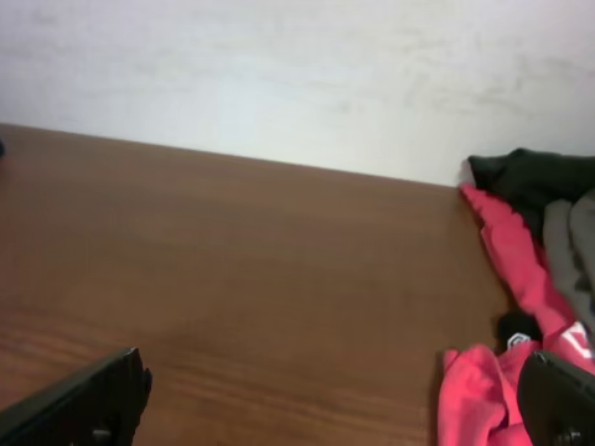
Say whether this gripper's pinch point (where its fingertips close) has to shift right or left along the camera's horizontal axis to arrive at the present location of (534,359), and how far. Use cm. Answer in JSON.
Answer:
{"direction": "right", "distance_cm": 4.5}

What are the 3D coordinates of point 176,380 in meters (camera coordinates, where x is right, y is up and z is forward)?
(-0.084, -0.111, 0.291)

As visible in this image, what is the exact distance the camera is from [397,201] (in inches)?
21.49

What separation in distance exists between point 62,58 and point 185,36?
21.1cm

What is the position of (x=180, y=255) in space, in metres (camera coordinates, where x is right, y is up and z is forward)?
(-0.118, -0.033, 0.420)

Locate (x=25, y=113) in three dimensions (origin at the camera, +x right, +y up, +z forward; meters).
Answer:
(-0.455, 0.185, 0.712)

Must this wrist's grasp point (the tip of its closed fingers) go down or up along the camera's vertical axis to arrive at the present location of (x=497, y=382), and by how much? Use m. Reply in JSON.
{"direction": "down", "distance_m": 0.076}

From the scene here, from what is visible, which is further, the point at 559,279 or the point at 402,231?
the point at 402,231

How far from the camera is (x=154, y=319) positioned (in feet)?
1.120

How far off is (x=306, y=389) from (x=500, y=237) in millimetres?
291

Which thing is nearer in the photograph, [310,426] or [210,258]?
[310,426]

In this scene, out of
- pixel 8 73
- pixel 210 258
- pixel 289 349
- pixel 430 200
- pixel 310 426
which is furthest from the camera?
pixel 8 73

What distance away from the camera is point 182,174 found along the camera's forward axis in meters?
0.589

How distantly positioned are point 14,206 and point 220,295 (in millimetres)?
296

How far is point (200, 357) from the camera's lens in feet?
1.015

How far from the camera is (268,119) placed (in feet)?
2.016

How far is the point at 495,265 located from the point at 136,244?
0.379m

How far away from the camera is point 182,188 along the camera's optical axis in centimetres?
54.7

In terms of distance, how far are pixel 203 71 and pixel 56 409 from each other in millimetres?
598

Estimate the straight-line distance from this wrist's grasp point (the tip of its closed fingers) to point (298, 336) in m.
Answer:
0.242

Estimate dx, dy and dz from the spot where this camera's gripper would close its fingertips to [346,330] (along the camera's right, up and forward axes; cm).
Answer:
(3.4, -5.6, 24.2)

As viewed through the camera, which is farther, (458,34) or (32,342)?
(458,34)

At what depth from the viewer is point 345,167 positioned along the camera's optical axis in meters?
0.622

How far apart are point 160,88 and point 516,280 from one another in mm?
559

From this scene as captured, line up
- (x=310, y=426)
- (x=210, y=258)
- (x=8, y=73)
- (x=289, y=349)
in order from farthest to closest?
(x=8, y=73) → (x=210, y=258) → (x=289, y=349) → (x=310, y=426)

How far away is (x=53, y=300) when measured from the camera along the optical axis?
35.7 centimetres

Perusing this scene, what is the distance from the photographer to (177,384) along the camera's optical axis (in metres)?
0.288
